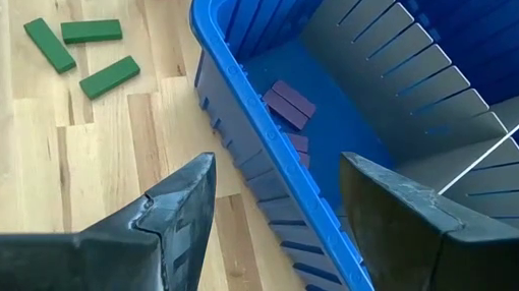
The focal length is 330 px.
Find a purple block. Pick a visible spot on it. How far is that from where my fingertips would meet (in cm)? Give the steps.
Where the fingertips would meet: pixel (279, 164), depth ≈ 10.9 cm
Purple block: pixel (281, 107), depth ≈ 50.5 cm
Ahead = object depth - fingertip depth = 50.5 - 10.9 = 39.6 cm
Right of the fingertips ≈ 4.1 cm
Down from the fingertips ≈ -2.0 cm
Straight-line distance = √(ahead² + right² + down²) = √(39.6² + 4.1² + (-2.0)²) = 39.9 cm
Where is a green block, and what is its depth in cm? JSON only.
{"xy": [37, 30], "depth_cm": 42.7}
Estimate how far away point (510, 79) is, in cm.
51.4
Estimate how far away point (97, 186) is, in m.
0.396
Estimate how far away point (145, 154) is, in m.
0.427
